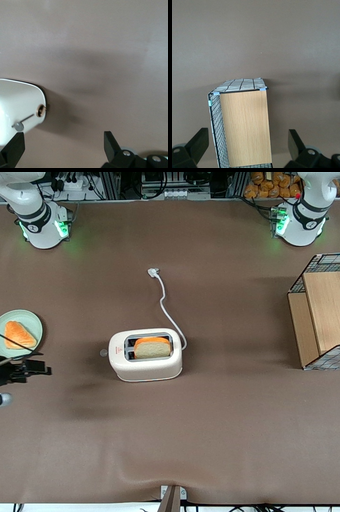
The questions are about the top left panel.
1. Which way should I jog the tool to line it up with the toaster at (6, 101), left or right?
To line up with the toaster at (6, 101), the gripper must shift left.
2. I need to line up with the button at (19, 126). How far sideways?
With respect to the gripper tips, the lateral displacement of the button at (19, 126) is 11.7 cm to the left.
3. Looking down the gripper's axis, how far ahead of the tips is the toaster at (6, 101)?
Looking down the gripper's axis, the fingertips are behind the toaster at (6, 101) by 15.9 cm.
